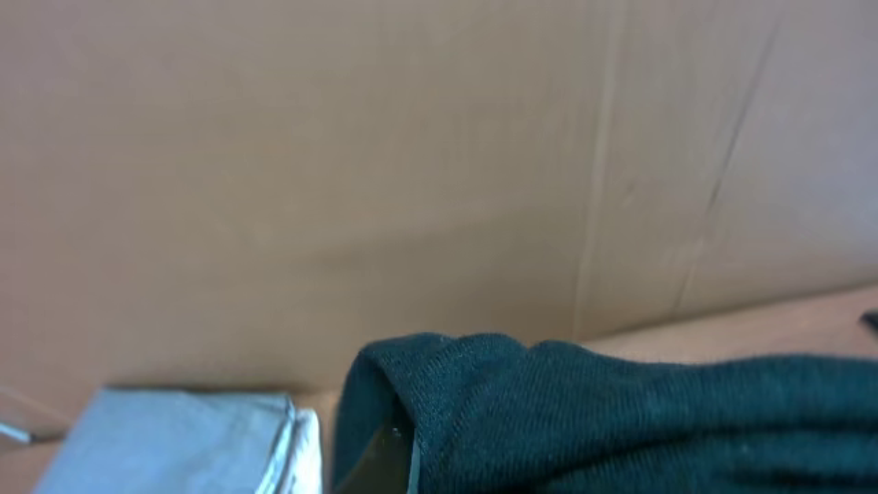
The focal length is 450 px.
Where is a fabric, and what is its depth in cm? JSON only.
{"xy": [157, 441], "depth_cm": 46.4}
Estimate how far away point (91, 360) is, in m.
0.48
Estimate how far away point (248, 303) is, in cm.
44.9
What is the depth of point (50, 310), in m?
0.42
